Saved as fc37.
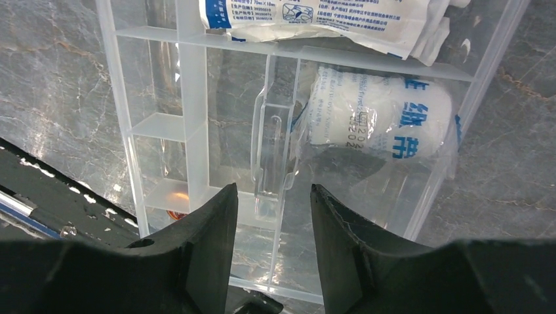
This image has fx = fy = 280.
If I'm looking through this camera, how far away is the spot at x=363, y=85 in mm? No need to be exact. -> 109 mm or so.
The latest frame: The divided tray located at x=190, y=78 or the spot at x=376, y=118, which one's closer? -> The spot at x=376, y=118 is in front.
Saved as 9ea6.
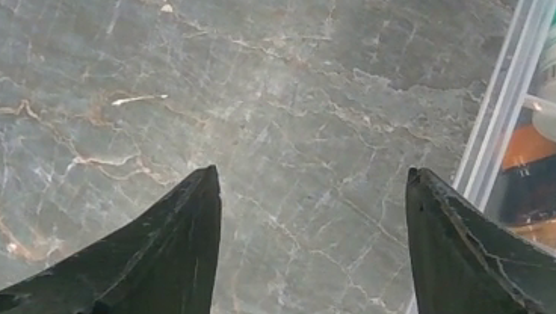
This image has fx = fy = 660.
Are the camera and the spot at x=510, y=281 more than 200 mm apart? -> No.
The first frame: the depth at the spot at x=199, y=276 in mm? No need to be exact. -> That's 78 mm.
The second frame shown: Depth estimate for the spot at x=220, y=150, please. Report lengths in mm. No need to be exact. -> Maybe 359 mm.
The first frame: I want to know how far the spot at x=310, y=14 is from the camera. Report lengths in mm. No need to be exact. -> Maybe 101 mm.
